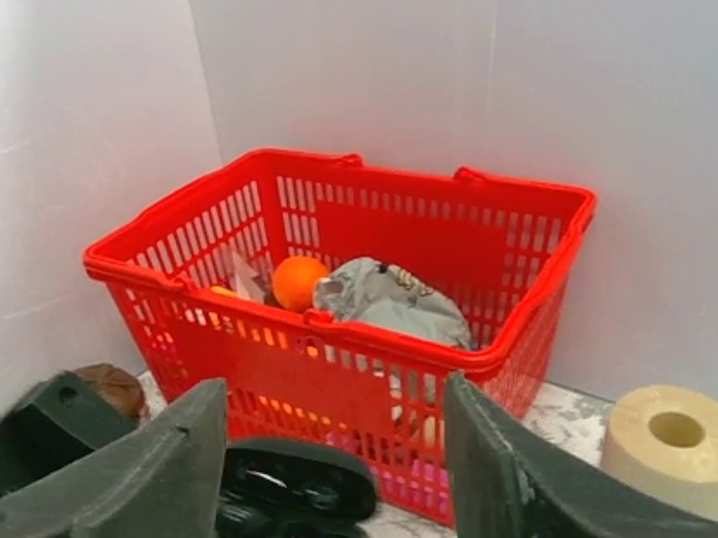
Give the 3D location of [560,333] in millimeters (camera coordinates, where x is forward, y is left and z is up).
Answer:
(814, -240, -78)

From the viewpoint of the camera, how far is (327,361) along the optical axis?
0.579 m

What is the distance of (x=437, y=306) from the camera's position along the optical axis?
2.373 ft

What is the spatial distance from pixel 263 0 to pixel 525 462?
833 mm

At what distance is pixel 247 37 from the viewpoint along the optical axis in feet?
2.869

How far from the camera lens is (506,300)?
0.801 meters

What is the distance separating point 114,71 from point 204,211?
20.5 cm

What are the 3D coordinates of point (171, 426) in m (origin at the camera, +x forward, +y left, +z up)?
(0.110, 0.031, -0.026)

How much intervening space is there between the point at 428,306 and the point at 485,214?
13.1 centimetres

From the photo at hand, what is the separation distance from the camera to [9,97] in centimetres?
72.8

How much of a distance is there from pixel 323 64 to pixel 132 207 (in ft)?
1.023

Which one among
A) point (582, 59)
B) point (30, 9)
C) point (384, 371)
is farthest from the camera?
point (30, 9)

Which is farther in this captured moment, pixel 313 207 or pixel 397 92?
pixel 313 207

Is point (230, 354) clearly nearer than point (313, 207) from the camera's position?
Yes

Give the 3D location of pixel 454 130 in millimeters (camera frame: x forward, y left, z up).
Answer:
(772, -107, 155)

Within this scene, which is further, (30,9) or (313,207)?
(313,207)

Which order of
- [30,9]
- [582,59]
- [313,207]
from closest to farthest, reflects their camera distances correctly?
[582,59] < [30,9] < [313,207]

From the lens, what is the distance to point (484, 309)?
0.821 metres

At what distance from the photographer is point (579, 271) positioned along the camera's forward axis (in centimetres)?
76.4

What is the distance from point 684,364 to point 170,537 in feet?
2.466

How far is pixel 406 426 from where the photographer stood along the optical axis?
0.580 metres

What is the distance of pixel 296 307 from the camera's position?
856 millimetres

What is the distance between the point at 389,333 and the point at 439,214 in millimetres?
314
